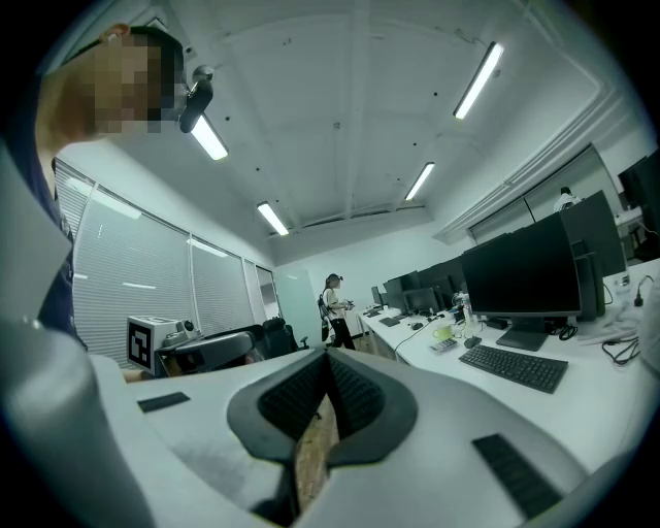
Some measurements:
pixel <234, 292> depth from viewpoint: 214 cm
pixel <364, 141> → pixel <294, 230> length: 295 cm
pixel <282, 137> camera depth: 193 cm
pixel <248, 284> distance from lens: 256 cm
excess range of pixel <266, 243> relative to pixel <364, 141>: 184 cm
